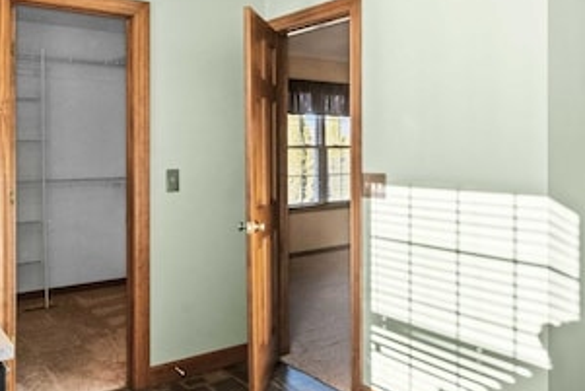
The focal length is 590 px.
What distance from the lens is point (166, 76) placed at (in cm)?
330

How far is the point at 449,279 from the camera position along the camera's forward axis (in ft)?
8.53

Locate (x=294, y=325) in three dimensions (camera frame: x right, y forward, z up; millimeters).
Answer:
(19, 4438, -958)

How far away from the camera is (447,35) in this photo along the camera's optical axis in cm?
254

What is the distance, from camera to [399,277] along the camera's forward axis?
2841 mm

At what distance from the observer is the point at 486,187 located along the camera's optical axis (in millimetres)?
2433

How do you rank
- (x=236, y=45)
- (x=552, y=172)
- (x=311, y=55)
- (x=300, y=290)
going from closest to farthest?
(x=552, y=172), (x=236, y=45), (x=300, y=290), (x=311, y=55)

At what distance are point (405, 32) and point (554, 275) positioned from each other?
126 centimetres

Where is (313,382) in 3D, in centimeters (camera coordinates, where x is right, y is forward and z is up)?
(12, 337, -104)

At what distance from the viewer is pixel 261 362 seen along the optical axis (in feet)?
10.1

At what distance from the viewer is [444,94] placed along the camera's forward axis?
2581 mm

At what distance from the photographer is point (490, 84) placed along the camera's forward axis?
7.84ft

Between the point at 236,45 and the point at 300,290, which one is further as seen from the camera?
the point at 300,290

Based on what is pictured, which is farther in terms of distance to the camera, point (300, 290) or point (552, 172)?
point (300, 290)

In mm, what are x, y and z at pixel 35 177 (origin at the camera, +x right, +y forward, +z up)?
(-2268, 5288, 164)

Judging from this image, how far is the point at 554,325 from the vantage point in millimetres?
2297

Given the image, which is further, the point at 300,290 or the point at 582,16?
the point at 300,290

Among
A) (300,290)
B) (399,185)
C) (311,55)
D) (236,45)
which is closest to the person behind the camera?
(399,185)

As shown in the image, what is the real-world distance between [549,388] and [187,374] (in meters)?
2.00

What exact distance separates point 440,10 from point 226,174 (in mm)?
1620

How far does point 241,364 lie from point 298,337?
590 mm

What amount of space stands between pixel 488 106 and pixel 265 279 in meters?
1.49

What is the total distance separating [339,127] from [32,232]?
357cm
